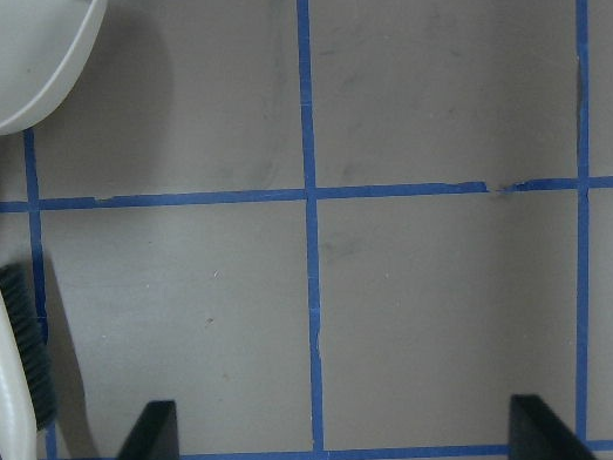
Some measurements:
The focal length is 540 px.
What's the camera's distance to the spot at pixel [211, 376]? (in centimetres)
49.3 centimetres
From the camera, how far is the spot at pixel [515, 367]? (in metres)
0.494 metres
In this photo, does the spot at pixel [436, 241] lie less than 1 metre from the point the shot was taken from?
yes
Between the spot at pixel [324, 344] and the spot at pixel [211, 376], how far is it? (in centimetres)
10.5 centimetres
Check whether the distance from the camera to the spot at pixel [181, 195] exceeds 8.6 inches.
yes
